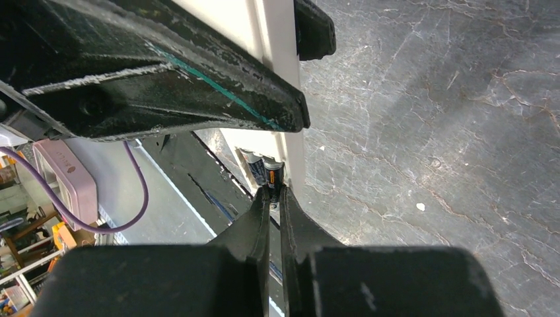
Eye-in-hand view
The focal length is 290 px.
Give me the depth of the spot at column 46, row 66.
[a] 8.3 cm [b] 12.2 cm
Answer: a
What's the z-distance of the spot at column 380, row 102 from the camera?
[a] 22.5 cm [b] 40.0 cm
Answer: a
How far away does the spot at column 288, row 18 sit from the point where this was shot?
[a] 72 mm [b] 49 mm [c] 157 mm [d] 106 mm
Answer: a
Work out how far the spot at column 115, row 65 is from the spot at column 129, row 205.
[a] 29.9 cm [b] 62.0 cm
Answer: b
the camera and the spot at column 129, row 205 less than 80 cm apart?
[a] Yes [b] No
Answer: a
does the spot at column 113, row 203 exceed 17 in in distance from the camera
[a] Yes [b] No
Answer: a
